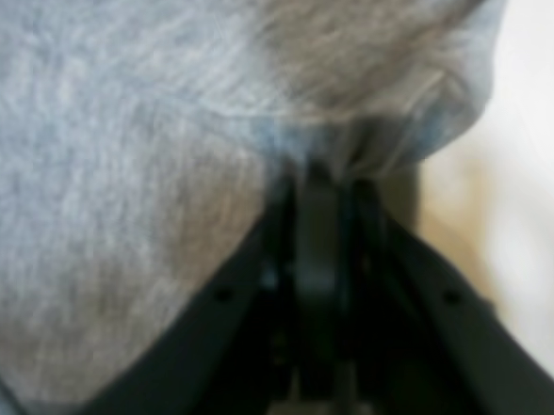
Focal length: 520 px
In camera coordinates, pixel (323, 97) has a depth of 10.5 cm.
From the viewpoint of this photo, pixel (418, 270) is 8.5 cm away.
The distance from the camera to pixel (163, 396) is 6.2 cm.
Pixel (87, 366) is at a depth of 12.3 cm.
